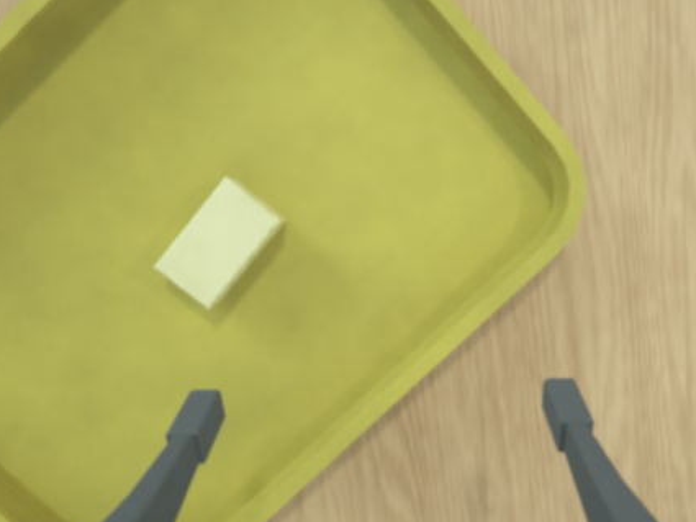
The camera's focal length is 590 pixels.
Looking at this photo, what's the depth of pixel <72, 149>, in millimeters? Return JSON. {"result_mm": 286}
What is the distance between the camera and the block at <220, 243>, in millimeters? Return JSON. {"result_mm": 266}
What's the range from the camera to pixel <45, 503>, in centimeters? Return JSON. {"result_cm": 30.1}
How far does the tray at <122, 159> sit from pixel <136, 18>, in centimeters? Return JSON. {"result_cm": 6.1}
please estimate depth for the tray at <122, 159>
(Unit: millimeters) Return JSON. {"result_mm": 285}
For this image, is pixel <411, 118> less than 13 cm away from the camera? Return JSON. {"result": false}
